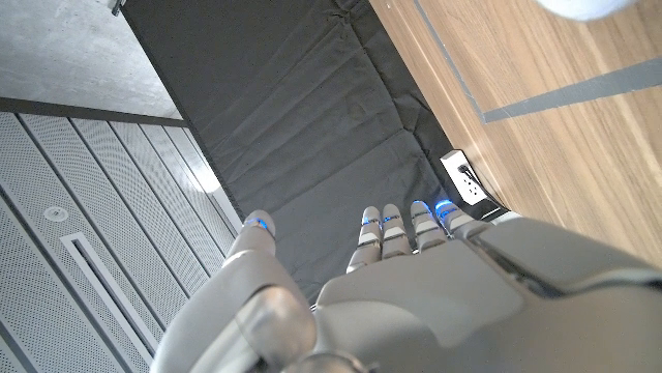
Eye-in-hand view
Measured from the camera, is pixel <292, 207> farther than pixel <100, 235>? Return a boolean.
false
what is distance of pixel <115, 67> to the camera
52.7 inches
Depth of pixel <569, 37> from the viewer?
7.9 inches
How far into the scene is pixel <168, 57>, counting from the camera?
40.4 inches
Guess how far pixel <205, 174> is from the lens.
79.7 inches
